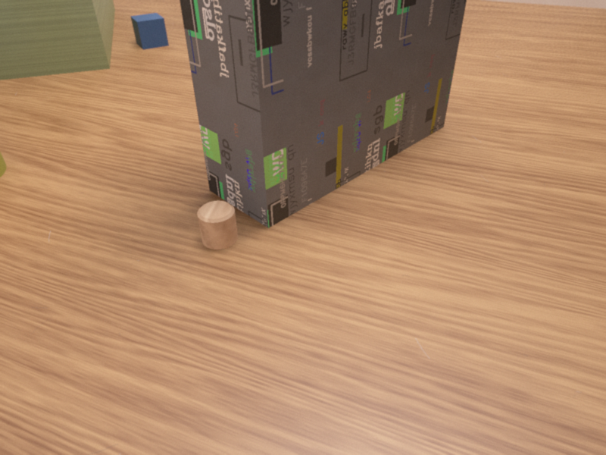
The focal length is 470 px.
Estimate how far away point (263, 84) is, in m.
0.233
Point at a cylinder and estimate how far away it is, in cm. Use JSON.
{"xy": [217, 224], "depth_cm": 25.7}
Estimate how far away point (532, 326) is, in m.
0.221
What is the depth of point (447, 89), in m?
0.369
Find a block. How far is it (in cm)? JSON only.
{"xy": [150, 30], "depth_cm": 57.0}
